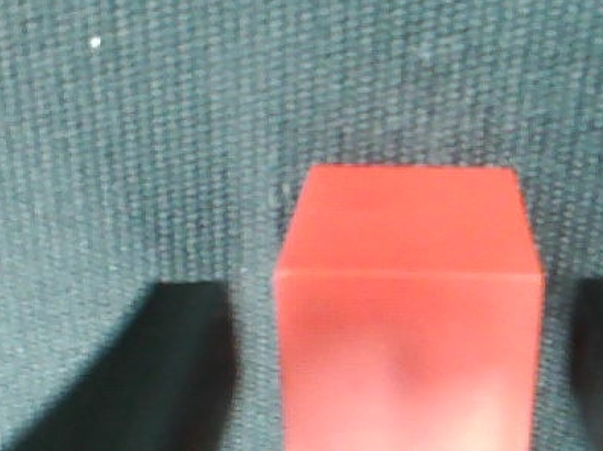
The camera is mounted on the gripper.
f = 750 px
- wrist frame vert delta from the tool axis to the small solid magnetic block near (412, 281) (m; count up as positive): +0.021
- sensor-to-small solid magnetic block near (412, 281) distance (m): 0.090
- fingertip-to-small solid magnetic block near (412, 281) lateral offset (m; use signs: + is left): -0.002
